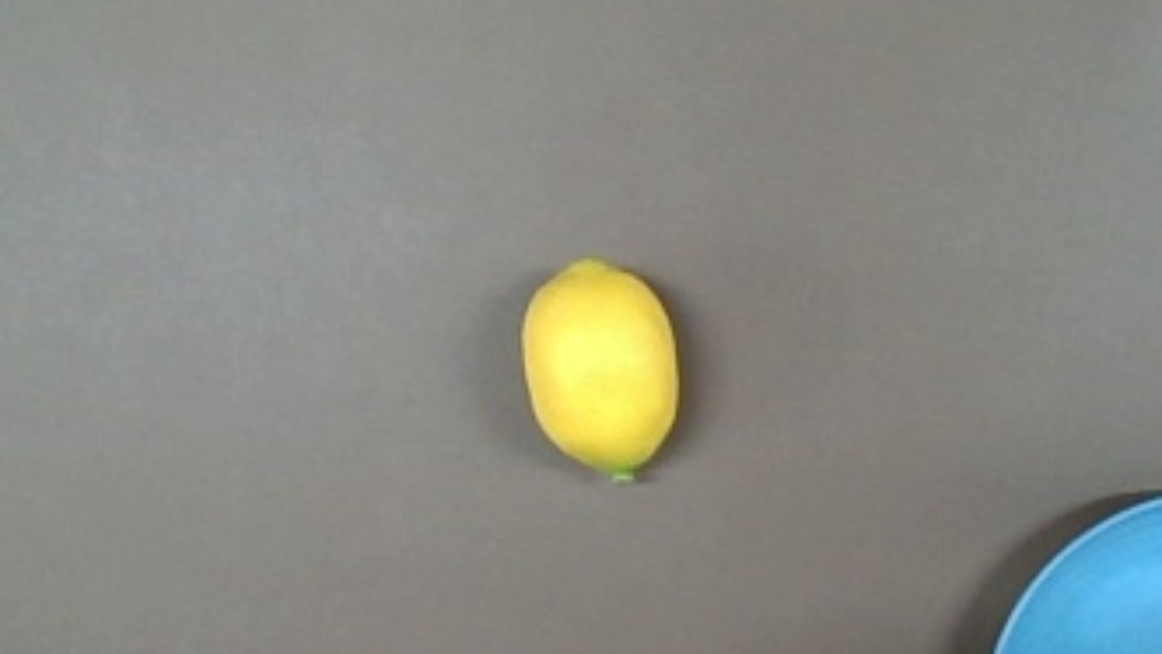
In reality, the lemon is 2.4 inches wide.
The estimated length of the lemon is 3.4 inches.
